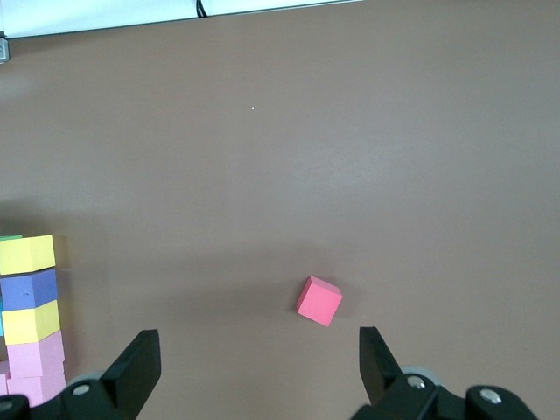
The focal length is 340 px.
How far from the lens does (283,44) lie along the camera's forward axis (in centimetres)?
63.1

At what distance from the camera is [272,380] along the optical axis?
655 millimetres

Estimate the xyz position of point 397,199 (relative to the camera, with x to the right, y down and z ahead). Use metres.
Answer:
(0.216, -0.021, 0.632)

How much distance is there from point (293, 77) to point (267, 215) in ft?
0.866

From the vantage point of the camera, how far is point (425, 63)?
620mm

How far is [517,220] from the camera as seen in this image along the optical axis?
0.622 metres

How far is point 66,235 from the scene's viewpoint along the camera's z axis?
66.5 centimetres

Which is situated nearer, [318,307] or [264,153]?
[318,307]

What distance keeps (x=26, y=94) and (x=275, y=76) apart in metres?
0.490

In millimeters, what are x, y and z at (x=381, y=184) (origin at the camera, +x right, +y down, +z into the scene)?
(186, -51, 632)

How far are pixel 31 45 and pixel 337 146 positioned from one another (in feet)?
2.055

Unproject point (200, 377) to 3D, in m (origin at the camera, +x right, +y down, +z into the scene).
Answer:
(-0.160, 0.327, 0.662)

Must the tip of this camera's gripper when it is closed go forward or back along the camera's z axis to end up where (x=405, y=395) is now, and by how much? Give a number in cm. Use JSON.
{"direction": "back", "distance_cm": 6.5}

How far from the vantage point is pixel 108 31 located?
0.646m

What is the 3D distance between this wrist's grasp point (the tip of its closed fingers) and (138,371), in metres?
0.057

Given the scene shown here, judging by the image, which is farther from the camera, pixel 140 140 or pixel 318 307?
pixel 140 140

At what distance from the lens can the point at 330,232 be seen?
0.640 m

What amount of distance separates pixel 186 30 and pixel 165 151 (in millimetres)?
234

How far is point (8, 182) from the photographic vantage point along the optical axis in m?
0.666

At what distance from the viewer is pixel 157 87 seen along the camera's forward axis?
64.5cm

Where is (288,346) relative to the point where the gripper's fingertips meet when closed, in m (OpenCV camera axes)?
(0.023, 0.202, 0.488)

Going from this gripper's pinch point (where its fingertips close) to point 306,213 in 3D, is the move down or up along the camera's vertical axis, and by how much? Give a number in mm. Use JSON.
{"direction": "up", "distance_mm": 55}

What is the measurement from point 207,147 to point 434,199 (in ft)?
1.435

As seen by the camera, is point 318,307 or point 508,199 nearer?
point 318,307

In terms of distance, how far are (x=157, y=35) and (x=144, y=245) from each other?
0.405 meters
